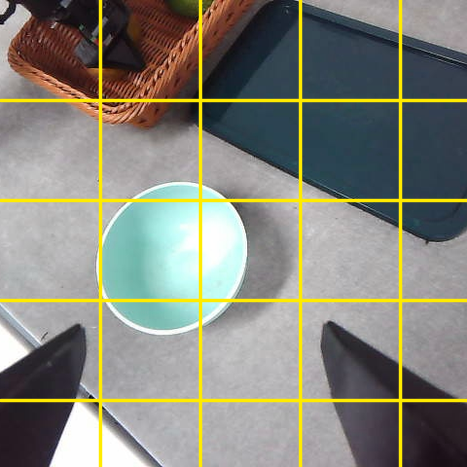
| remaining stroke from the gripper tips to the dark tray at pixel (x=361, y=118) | 28.8 cm |
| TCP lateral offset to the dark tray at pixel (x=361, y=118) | 13.7 cm to the right |
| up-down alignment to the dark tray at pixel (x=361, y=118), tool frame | 2.6 cm up |
